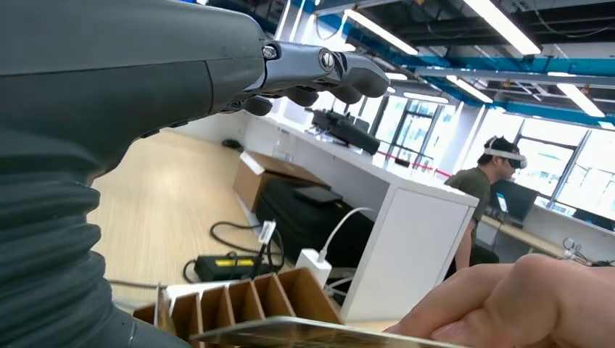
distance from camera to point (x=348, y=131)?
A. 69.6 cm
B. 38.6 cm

A

